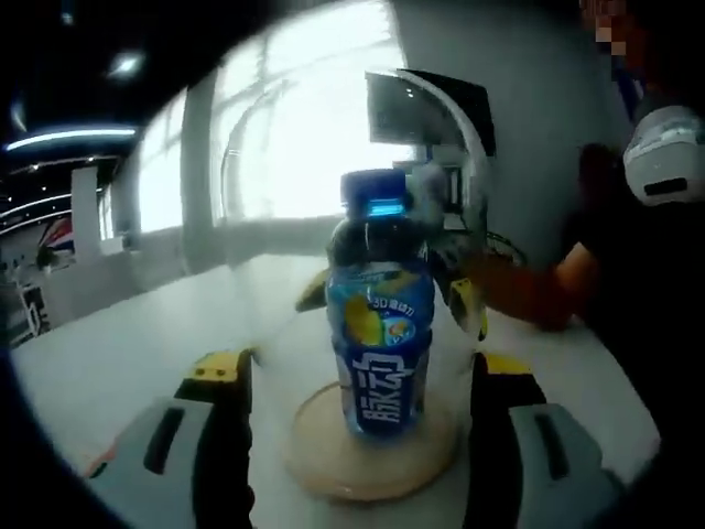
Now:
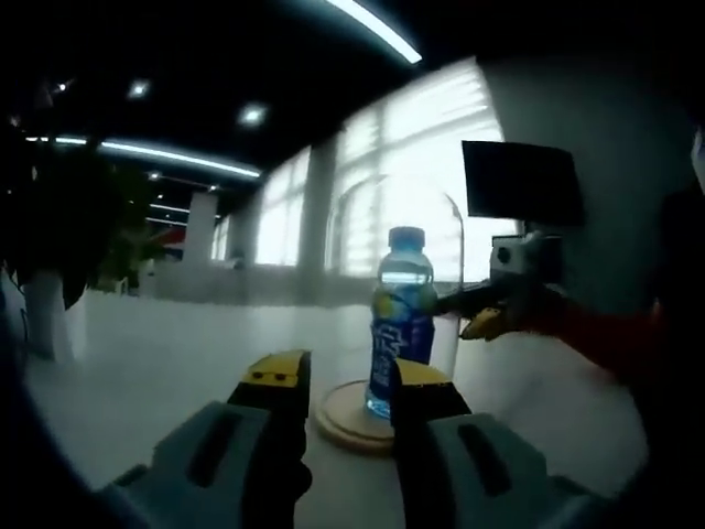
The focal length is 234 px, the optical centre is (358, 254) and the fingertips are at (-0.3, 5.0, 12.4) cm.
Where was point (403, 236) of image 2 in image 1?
[372, 189]
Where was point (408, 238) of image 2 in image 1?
[381, 191]
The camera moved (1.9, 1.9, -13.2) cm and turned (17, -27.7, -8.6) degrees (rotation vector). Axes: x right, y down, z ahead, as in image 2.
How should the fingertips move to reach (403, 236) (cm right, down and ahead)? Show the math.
In image 1: (372, 189)
Lens distortion: small
With the camera's turn undone = (372, 189) rotated by (-17, 27.7, 8.6) degrees = (503, 269)
Parallax in x = 503 - 403 = 100 px
Pixels from centre = 503 - 358 = 145 px
Depth = (focal length * move right - pixels from centre * move ahead) / parallax = (234 * 1.9 - 145 * (-13.2)) / 100 = (444.6 - (-1914)) / 100 = 2358.6 / 100 = 23.6 cm
Right of the camera ≈ 4.7 cm
Down from the camera ≈ -1.8 cm
Offset = (right, down, depth) - fingertips = (4.7, -1.8, 23.6) - (-0.3, 5.0, 12.4) = (5.0, -6.8, 11.2) cm
Would the fingertips close on that exact spot? no
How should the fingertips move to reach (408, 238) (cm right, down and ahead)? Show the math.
In image 1: (381, 191)
Lens distortion: small
With the camera's turn undone = (381, 191) rotated by (-17, 27.7, 8.6) degrees = (515, 272)
Parallax in x = 515 - 408 = 107 px
Pixels from centre = 515 - 358 = 157 px
Depth = (focal length * move right - pixels from centre * move ahead) / parallax = (234 * 1.9 - 157 * (-13.2)) / 107 = (444.6 - (-2072.4)) / 107 = 2517 / 107 = 23.5 cm
Right of the camera = (x - centre x) * depth / focal length = (408 - 358) * 23.5 / 234 = 5.0 cm
Down from the camera = (y - centre y) * depth / focal length = (238 - 254) * 23.5 / 234 = -1.6 cm
Offset = (right, down, depth) - fingertips = (5.0, -1.6, 23.5) - (-0.3, 5.0, 12.4) = (5.3, -6.6, 11.1) cm
Would the fingertips close on that exact spot? no
